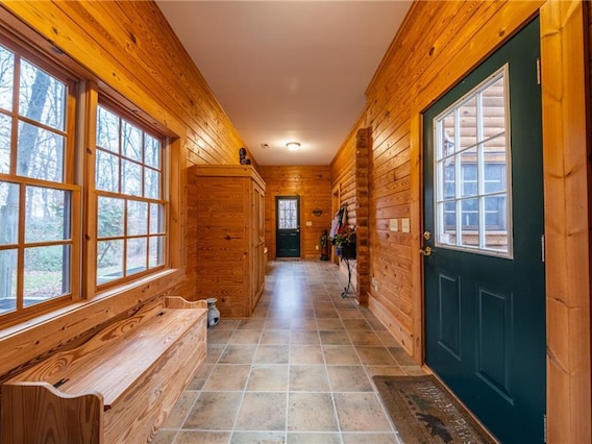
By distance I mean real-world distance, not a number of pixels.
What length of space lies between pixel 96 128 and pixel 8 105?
41cm

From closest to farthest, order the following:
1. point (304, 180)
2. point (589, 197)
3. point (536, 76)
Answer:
point (589, 197)
point (536, 76)
point (304, 180)

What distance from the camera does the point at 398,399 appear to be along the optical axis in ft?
5.36

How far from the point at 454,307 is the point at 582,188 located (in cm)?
99

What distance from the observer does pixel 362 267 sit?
143 inches

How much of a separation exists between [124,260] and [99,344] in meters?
0.58

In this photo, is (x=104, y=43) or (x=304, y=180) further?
(x=304, y=180)

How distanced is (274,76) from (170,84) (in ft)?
4.21

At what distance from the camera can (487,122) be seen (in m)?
1.45

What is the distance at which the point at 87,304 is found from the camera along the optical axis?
131cm

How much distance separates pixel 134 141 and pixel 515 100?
238 centimetres

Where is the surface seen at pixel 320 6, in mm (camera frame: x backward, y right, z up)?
(-2063, 193, 1734)

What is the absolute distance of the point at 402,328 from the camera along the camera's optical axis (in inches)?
92.6

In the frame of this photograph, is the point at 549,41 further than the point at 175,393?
No

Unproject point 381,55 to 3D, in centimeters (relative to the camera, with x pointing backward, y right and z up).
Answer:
(-272, 90, 175)

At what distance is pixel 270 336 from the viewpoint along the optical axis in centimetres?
254

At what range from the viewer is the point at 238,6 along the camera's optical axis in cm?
203

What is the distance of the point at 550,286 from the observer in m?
1.03

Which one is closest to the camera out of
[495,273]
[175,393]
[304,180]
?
[495,273]

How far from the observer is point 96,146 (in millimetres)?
1477

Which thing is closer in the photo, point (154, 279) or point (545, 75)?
point (545, 75)

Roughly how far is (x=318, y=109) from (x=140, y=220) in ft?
10.4

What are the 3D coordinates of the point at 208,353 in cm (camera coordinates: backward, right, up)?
(-218, -76, -114)
